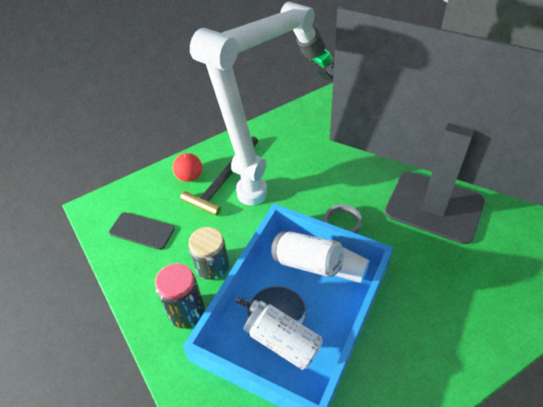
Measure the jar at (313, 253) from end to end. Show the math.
Real size ≈ 15.8 cm
Edge pixels: (272, 244), (343, 261)
Size in pixels = sqrt((343 - 272)^2 + (261 - 244)^2) = 73 px
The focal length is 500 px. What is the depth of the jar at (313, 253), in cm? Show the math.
Depth = focal length * real size / size in pixels = 500 * 15.8 / 73 = 108.2 cm
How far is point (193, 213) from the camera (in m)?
1.30
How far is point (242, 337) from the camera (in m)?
1.08
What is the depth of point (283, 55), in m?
2.95
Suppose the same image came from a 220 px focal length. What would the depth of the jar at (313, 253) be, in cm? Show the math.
Depth = focal length * real size / size in pixels = 220 * 15.8 / 73 = 47.6 cm
